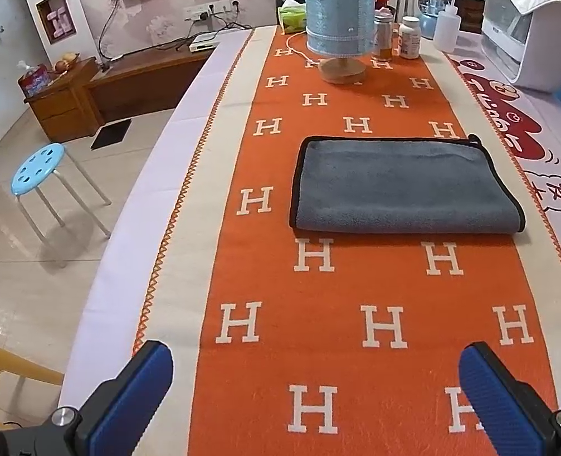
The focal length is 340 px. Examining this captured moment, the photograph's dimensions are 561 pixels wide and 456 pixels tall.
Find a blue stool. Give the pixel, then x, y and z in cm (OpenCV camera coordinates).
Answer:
(39, 165), at (-105.0, -28.3, 120.0)

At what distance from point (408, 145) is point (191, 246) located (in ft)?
1.118

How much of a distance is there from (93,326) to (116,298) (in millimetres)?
47

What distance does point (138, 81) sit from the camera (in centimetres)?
202.0

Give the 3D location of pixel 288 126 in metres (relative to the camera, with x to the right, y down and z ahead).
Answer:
(0.012, -0.170, 0.561)

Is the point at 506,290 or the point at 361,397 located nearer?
the point at 361,397

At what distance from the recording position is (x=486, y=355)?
3.45 inches

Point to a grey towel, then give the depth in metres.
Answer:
(401, 187), 0.423 metres

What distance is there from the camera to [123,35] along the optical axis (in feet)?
6.872

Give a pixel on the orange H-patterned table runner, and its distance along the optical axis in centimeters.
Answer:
[370, 333], 32.1 centimeters

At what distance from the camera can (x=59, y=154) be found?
1.216m

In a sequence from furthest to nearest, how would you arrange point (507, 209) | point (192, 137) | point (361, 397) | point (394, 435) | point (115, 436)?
point (192, 137)
point (507, 209)
point (361, 397)
point (394, 435)
point (115, 436)

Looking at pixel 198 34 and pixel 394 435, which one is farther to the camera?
pixel 198 34

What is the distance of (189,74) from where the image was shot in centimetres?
198.5

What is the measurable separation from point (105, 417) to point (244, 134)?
0.536 m

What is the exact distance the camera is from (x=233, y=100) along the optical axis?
64.7cm

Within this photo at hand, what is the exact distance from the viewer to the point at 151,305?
1.231ft

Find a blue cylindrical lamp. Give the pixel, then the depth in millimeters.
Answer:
[341,17], 520 millimeters

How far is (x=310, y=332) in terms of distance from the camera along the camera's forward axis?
33.1 cm

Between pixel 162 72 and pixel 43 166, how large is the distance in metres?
1.102

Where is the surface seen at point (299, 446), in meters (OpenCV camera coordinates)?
(0.014, 0.193, 0.260)
